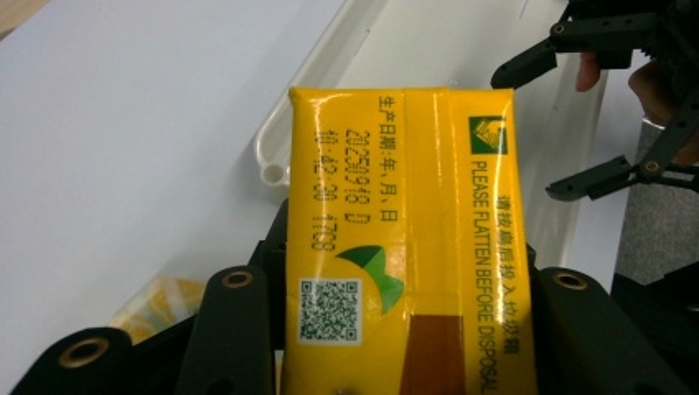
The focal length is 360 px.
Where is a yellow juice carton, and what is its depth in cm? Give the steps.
Pixel: (409, 308)
Edge pixels: (289, 241), (525, 241)
Size in the image = 525 - 289 = 236 px
True size ~ 4.7 cm
Distance = focal length * true size / size in the image = 360 * 4.7 / 236 = 7.2 cm
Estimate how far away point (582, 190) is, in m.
0.193
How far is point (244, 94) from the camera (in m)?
0.285
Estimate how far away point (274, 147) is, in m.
0.247
